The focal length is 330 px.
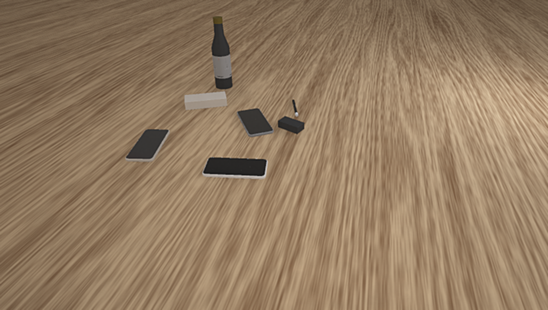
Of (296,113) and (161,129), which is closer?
(161,129)

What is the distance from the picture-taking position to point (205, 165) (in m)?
0.77

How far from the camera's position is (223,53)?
107.2 centimetres

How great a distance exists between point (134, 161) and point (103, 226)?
207 millimetres

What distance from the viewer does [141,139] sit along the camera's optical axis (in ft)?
2.82

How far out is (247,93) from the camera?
1115mm

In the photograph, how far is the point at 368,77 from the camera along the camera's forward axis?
1.22 meters

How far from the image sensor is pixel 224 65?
1.10 meters

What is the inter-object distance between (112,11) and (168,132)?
1776 mm

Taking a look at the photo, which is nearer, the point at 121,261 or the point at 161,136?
the point at 121,261

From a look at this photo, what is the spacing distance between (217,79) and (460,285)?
0.91 meters

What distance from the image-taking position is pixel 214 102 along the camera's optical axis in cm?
102.0

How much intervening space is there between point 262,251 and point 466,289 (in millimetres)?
328

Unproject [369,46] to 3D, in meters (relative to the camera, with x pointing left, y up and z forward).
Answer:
(-0.451, 0.512, 1.543)

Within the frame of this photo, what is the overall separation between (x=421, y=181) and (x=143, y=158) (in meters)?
0.64

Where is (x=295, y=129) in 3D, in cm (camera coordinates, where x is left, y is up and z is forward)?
(-5.9, 6.9, 88.8)

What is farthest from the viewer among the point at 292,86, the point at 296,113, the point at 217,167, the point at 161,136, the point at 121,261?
the point at 292,86

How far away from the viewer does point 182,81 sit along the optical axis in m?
1.20

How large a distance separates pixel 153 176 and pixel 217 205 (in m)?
0.18

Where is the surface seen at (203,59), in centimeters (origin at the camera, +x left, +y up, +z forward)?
(29.9, 40.6, 139.9)

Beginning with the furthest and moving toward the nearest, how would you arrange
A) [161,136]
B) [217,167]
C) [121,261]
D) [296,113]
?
[296,113] → [161,136] → [217,167] → [121,261]

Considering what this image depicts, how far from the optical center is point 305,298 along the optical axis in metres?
0.50
